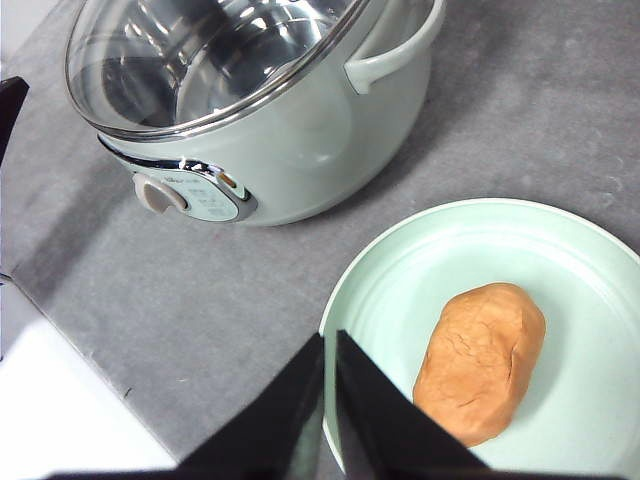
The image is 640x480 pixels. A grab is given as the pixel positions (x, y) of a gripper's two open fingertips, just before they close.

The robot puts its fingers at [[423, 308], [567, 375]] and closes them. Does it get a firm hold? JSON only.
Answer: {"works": true}

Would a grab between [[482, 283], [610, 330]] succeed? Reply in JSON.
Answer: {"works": false, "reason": "slips"}

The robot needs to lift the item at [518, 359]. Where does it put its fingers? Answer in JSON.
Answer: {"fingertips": [[419, 334], [553, 388]]}

